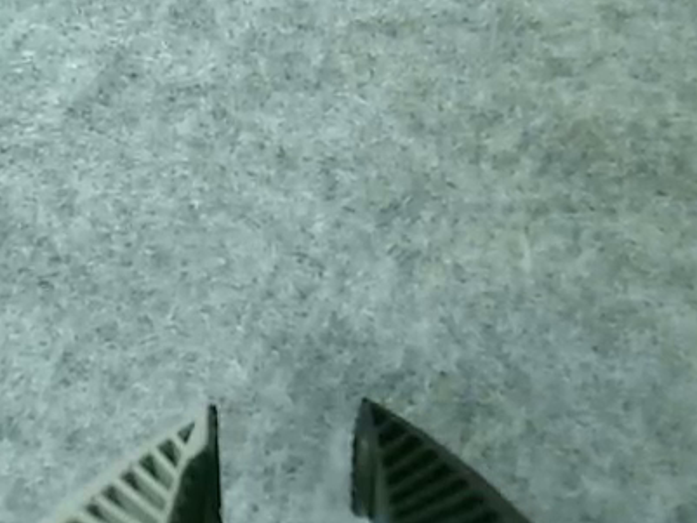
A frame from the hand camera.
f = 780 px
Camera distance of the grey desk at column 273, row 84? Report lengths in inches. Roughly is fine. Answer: 7 in
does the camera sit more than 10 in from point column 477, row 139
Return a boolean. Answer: false
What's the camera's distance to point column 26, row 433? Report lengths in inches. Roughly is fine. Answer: 6 in
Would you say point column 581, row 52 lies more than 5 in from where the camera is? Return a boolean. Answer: true
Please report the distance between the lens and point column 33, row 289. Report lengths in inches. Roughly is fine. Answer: 6 in
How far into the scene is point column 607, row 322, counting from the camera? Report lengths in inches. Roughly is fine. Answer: 7 in
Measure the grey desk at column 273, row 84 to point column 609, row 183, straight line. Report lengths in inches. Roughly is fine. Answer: 3 in
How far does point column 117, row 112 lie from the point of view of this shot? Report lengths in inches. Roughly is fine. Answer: 7 in
